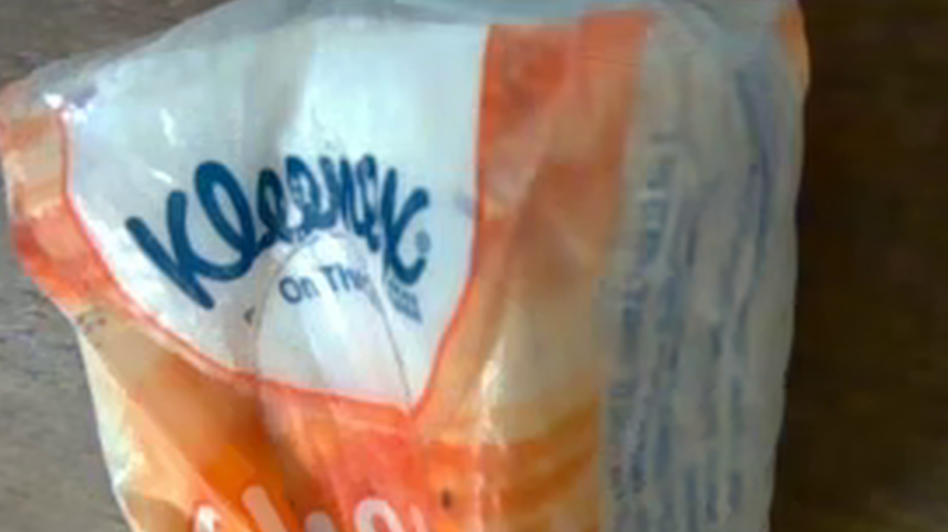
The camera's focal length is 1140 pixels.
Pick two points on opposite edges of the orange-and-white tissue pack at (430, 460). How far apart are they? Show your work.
True size ≈ 5.1 cm
Endpoints: (102, 438), (772, 483)
Apparent size = √((772 - 102)² + (483 - 438)²) = 672 px
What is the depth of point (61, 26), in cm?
10.7
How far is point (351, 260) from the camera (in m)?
0.070
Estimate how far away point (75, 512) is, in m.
0.126
